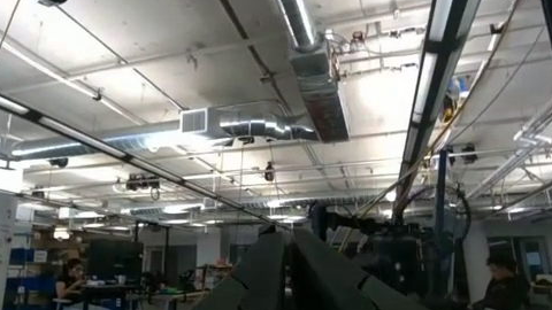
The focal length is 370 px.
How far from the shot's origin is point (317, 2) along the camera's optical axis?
2221 millimetres

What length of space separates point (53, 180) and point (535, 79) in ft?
16.753

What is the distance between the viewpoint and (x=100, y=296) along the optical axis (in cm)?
373.8

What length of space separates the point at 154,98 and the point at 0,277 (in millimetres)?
2675

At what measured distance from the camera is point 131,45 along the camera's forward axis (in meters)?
2.589

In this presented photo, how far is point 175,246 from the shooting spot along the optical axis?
14.670ft

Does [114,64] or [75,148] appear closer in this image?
[114,64]

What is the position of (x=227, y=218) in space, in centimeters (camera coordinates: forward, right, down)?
(458.6, -61.5, 79.7)

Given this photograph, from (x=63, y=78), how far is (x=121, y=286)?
7.322ft

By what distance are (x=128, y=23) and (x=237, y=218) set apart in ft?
9.137

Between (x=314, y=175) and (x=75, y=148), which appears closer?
(x=75, y=148)

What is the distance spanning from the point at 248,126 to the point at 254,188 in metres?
1.875

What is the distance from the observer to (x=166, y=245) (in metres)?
4.424

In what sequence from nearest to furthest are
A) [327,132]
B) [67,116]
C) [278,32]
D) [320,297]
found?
[320,297]
[278,32]
[327,132]
[67,116]

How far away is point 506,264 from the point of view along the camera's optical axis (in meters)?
2.349

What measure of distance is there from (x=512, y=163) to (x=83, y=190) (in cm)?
494.0

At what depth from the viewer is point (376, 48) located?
256.0cm

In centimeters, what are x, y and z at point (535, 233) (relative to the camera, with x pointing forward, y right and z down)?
(395.2, 268.2, 82.2)

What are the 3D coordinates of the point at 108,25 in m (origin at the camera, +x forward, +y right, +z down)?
(2.414, -1.096, -0.844)

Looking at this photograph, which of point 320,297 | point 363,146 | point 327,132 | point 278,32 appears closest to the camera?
point 320,297

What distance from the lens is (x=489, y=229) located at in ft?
13.348

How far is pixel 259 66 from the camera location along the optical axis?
2.803m

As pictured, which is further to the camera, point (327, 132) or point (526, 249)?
point (526, 249)
